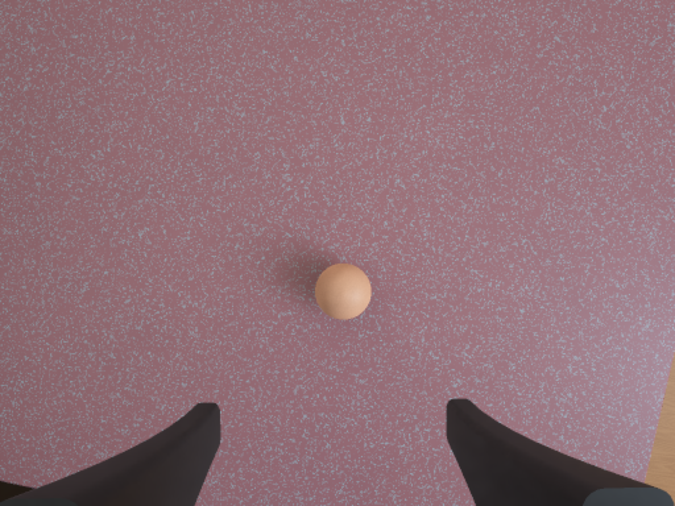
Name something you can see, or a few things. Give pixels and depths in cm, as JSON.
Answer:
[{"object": "ball", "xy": [343, 291], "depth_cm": 31.8}]

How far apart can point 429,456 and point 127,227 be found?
28.5cm

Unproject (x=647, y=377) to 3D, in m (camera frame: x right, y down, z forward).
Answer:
(0.233, 0.094, 0.359)

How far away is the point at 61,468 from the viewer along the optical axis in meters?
0.361

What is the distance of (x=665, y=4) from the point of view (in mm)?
354

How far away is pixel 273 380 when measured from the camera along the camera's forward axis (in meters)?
0.359

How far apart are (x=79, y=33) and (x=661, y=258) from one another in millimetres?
466

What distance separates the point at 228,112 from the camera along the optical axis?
0.356 metres

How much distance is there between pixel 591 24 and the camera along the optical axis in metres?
0.354

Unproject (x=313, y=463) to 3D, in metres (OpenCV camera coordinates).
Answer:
(-0.018, 0.159, 0.360)

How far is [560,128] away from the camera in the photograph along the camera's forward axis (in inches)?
14.00

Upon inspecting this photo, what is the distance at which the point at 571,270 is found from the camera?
357 millimetres

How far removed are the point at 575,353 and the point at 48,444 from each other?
0.404 metres

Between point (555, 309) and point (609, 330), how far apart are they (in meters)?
0.044

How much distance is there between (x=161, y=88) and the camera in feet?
1.168
